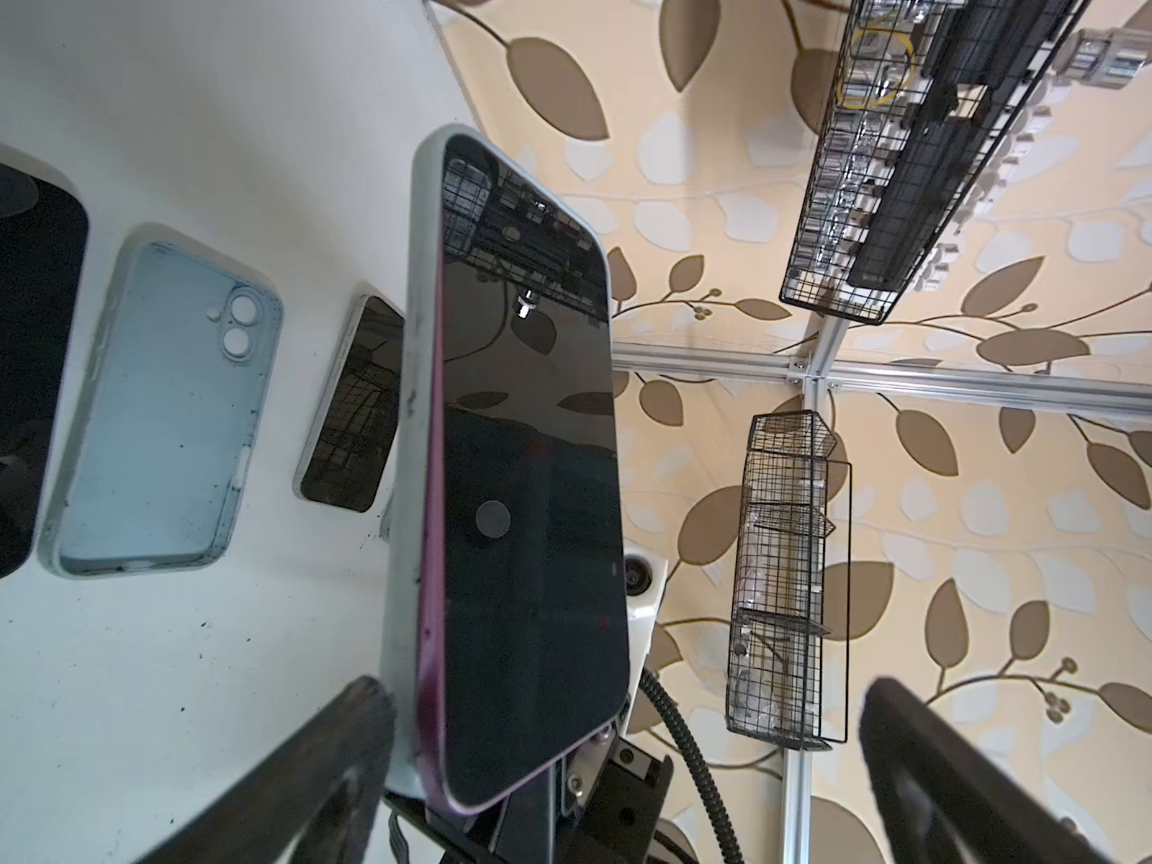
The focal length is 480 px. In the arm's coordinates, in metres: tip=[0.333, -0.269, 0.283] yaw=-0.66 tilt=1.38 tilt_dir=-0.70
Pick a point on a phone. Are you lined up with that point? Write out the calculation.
Phone: at (507, 649)
Going straight down, the gripper lands at: (475, 683)
Gap right in the image ≈ 0.010 m
Gap up in the image ≈ -0.002 m
Image right, in the arm's axes = (cos(yaw), sin(yaw)) = (cos(-0.66), sin(-0.66)) = (0.790, -0.613)
Image up, in the arm's axes = (-sin(yaw), cos(yaw)) = (0.613, 0.790)
Move = gap right × image right + gap up × image up = 0.010 × (0.790, -0.613) + (-0.002) × (0.613, 0.790) = (0.007, -0.008) m
Goal = tip + move = (0.333, -0.269) + (0.007, -0.008) = (0.340, -0.277) m
Distance to move = √(0.007² + (-0.008)²) = 0.011 m
Lined up (within 0.02 m)? 0.011 < 0.02, so yes
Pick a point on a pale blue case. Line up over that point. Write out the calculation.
Pale blue case: at (152, 478)
Going straight down, the gripper lands at: (475, 683)
Gap right in the image ≈ 0.098 m (as if seen from straight overhead; perspective puts the point's pixel left of the landing spot)
Gap up in the image ≈ -0.044 m (as if seen from straight overhead; perspective puts the point's pixel above the landing spot)
Image right, in the arm's axes = (cos(yaw), sin(yaw)) = (cos(-0.66), sin(-0.66)) = (0.790, -0.613)
Image up, in the arm's axes = (-sin(yaw), cos(yaw)) = (0.613, 0.790)
Move = gap right × image right + gap up × image up = 0.098 × (0.790, -0.613) + (-0.044) × (0.613, 0.790) = (0.050, -0.095) m
Goal = tip + move = (0.333, -0.269) + (0.050, -0.095) = (0.383, -0.364) m
Distance to move = √(0.050² + (-0.095)²) = 0.107 m
Lined up already (within 0.02 m)? 0.107 ≥ 0.02, so no
